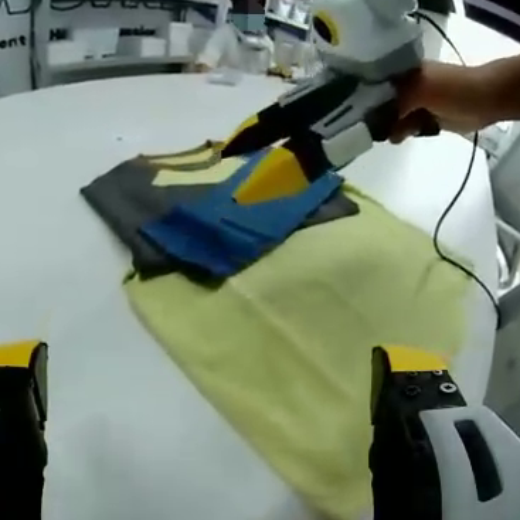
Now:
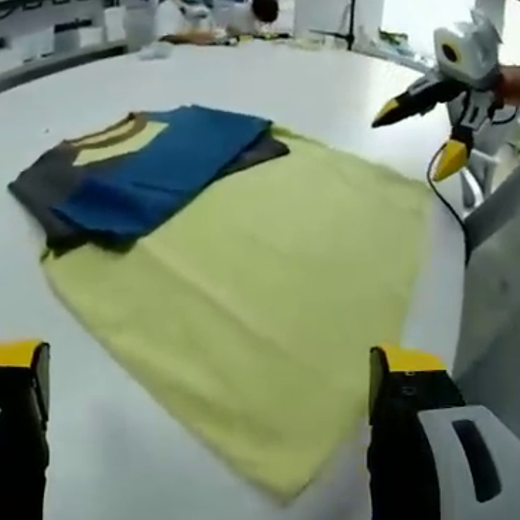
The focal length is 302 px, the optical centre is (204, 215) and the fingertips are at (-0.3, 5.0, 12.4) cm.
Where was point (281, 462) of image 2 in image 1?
[342, 496]
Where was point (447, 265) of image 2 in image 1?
[480, 339]
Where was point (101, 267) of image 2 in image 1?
[188, 300]
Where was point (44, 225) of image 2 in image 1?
[130, 246]
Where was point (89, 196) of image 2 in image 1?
[179, 224]
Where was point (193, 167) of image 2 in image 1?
[280, 215]
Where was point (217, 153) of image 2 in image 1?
[301, 204]
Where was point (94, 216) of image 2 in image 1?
[184, 247]
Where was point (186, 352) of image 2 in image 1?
[272, 396]
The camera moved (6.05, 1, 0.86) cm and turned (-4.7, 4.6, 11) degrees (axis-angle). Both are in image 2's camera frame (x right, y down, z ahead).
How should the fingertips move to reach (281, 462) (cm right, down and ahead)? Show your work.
In image 1: (342, 496)
Lens distortion: too large to triangulate
Depth by eye: about 11.3 cm
Right of the camera: about 4.0 cm
Down from the camera: about 12.7 cm
Offset = (right, down, depth) - fingertips = (4.0, 12.7, 11.3) - (-0.3, 5.0, 12.4) = (4.3, 7.7, -1.1) cm
Would the fingertips close on that exact spot? no
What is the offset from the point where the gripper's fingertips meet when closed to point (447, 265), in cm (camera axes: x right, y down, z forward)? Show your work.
In image 1: (480, 339)
Lens distortion: too large to triangulate
Depth by eye: about 21.3 cm
Right of the camera: about 22.9 cm
Down from the camera: about 4.7 cm
Offset = (right, down, depth) - fingertips = (22.9, 4.7, 21.3) - (-0.3, 5.0, 12.4) = (23.2, -0.3, 8.9) cm
Would the fingertips close on that exact spot? no
